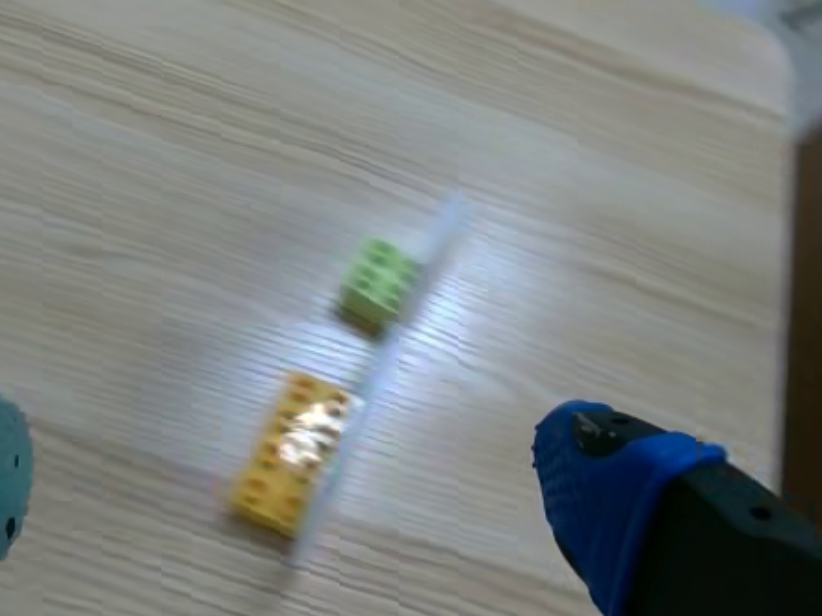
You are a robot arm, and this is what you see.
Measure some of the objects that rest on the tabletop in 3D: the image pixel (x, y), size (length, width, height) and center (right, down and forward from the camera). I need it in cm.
green toy brick: [381, 277], [3.4, 2.9, 2.0], [-1.7, -1.1, 36.0] cm

